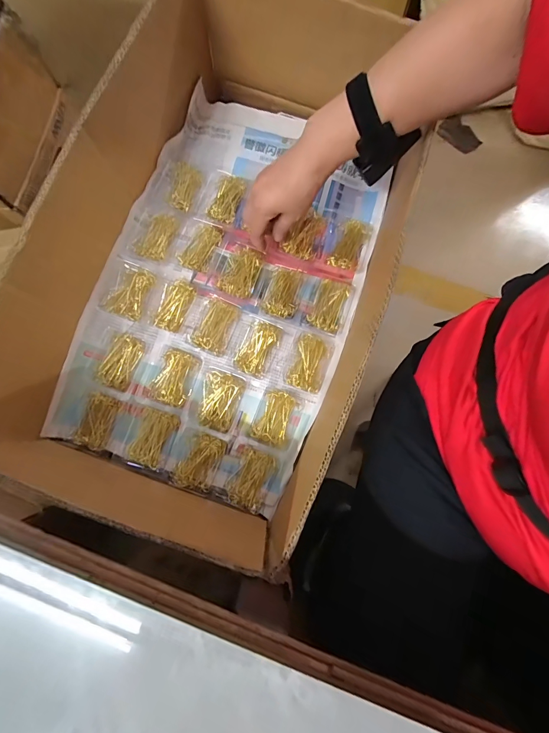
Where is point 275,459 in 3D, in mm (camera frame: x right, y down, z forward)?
(1, 122, 459)

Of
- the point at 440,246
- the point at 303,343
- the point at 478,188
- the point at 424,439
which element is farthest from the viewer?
the point at 440,246

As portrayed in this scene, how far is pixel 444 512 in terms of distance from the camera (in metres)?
0.37

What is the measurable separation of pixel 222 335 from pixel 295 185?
0.681 feet

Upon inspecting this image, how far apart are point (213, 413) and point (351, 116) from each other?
35.8 centimetres

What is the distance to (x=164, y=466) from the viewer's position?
47.5cm

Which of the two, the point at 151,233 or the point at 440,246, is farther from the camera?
the point at 440,246

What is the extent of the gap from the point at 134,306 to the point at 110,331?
49 millimetres

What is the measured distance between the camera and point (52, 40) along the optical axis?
1220 millimetres

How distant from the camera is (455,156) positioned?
3.190 ft

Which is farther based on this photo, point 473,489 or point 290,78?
point 290,78

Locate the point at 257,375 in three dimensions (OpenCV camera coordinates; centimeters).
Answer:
(-2.3, 1.3, 47.0)

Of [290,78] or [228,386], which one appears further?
[290,78]

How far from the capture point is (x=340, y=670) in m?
0.23

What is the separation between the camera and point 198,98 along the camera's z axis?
1.772 feet

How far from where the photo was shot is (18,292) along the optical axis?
0.36 m

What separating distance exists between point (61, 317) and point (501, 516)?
0.51 meters

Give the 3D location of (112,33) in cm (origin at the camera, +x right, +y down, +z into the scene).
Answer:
(-56.8, -116.5, 123.6)

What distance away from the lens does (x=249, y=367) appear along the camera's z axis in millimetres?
471

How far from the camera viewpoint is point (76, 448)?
464 mm

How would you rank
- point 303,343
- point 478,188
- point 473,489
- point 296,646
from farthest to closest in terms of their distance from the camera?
point 478,188, point 303,343, point 473,489, point 296,646

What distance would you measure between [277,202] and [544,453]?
13.49 inches

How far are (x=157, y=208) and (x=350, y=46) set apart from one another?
1.081 feet
